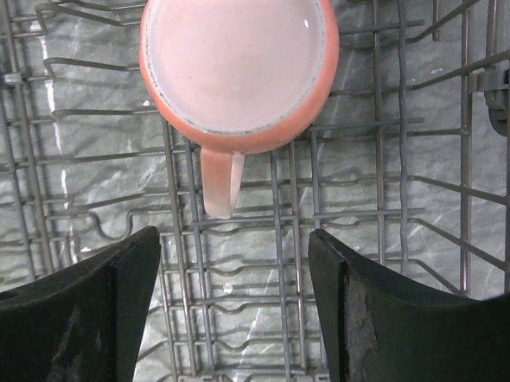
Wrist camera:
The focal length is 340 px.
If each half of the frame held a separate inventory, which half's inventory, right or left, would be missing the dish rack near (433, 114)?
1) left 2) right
1)
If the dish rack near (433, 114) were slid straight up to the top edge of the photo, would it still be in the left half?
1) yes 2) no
2)
